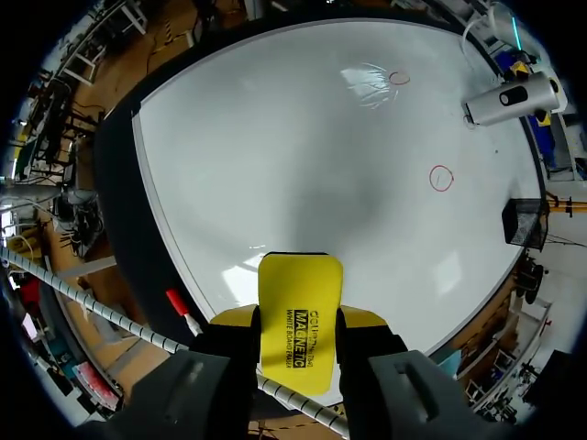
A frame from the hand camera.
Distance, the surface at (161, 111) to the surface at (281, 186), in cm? 21.4
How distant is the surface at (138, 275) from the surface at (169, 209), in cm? 12.2
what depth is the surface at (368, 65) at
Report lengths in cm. 18.9
